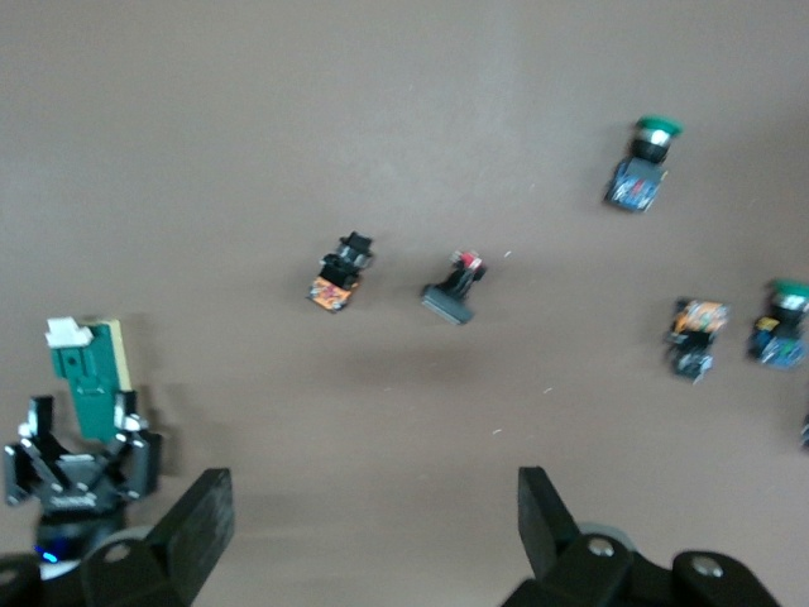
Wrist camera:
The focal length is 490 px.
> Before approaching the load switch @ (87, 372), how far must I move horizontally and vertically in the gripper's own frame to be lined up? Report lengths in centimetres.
30 cm left; 4 cm down
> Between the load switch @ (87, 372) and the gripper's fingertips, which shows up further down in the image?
the gripper's fingertips
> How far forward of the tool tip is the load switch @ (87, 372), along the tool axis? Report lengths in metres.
roughly 0.31 m
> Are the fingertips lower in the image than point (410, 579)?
no
